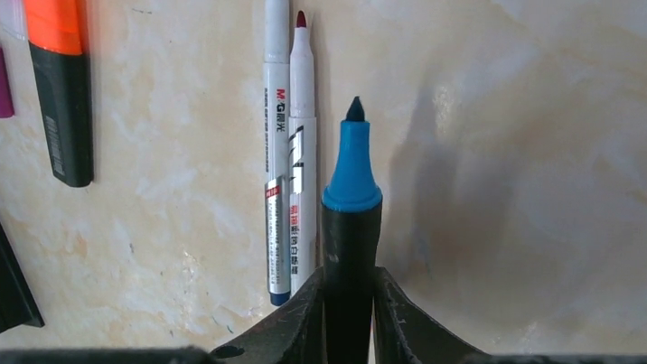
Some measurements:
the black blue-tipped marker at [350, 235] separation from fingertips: 4.7 centimetres
